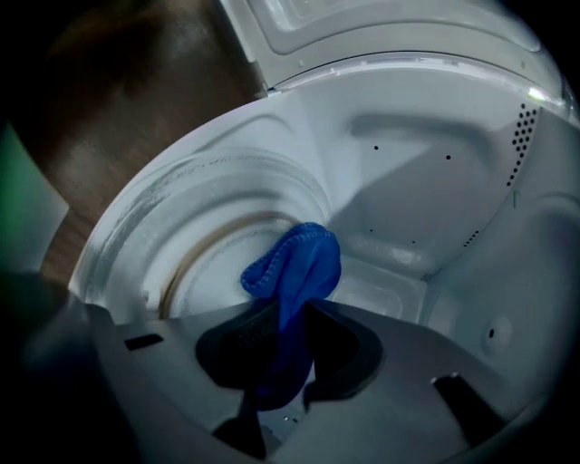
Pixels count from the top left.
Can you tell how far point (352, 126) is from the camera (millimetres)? about 94 millimetres
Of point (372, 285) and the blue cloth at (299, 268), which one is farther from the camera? point (372, 285)
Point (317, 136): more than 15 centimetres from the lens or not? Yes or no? no
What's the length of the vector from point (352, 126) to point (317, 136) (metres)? about 0.032 metres
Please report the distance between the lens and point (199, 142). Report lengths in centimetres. about 4.9 centimetres
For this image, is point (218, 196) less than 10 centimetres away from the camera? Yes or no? yes
